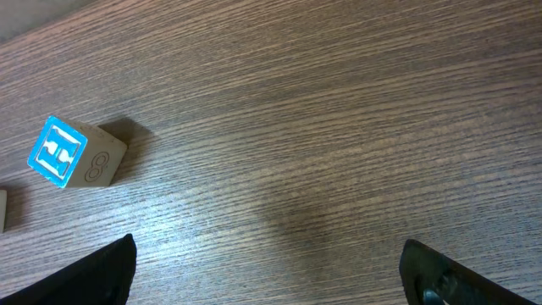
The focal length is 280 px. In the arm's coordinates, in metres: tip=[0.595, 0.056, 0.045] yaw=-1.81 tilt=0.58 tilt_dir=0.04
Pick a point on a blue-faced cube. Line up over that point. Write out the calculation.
Blue-faced cube: pixel (74, 152)
Spot straight below the gripper: (286, 229)
Error right in the picture ≈ -0.106 m
Error up in the picture ≈ 0.039 m
Picture right, in the arm's axes = (cos(yaw), sin(yaw)) = (cos(-1.81), sin(-1.81)) = (-0.237, -0.972)
Picture up, in the arm's axes = (-sin(yaw), cos(yaw)) = (0.972, -0.237)
Move = error right × picture right + error up × picture up = -0.106 × (-0.237, -0.972) + 0.039 × (0.972, -0.237) = (0.063, 0.094) m
New position = tip + move = (0.595, 0.056) + (0.063, 0.094) = (0.658, 0.150) m
Distance to move = √(0.063² + 0.094²) = 0.113 m
Lined up to begin with (within 0.02 m)? 0.113 ≥ 0.02, so no
